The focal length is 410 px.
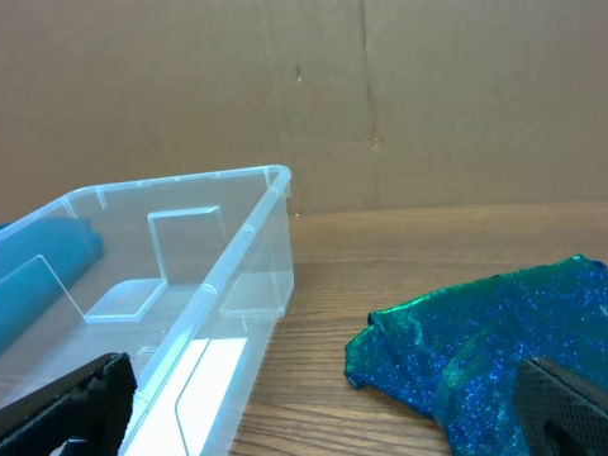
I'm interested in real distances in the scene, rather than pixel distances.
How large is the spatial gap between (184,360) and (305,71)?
0.483 metres

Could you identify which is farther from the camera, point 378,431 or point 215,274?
point 378,431

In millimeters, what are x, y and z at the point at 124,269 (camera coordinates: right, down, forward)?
(-231, 53, 541)

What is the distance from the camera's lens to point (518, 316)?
12.76 inches

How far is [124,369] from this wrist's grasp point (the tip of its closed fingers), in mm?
45

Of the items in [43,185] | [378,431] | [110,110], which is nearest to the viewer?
[378,431]

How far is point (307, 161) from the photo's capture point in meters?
0.653

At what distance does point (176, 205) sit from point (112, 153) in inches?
13.23

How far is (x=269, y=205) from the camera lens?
1.175 feet

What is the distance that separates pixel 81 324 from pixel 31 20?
1.699 feet

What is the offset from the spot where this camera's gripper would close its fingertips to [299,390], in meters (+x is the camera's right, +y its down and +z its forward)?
(-0.008, 0.099, 0.243)

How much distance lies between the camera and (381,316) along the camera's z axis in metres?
0.352

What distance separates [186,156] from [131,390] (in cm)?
64.8

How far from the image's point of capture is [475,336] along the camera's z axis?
1.029 feet

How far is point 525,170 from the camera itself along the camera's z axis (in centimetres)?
56.7

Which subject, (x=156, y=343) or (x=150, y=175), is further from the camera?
(x=150, y=175)

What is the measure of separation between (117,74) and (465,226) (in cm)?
58.8

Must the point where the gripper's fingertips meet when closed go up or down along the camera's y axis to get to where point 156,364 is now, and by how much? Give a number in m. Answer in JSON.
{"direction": "down", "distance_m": 0.030}

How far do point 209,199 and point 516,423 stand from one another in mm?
365

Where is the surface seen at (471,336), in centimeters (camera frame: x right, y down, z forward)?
(13.2, 8.5, 31.6)

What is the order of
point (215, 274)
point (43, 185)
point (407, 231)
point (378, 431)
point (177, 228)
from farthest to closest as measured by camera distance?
point (43, 185), point (407, 231), point (177, 228), point (378, 431), point (215, 274)

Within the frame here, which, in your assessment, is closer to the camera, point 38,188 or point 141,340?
point 141,340

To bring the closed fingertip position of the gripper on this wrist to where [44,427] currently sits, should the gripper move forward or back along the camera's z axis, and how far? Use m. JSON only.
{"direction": "back", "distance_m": 0.026}

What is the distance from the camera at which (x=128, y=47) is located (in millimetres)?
649

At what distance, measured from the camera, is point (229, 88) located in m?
0.634

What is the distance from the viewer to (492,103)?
0.544 metres

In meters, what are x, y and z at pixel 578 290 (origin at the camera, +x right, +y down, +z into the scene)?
(0.230, 0.053, 0.331)
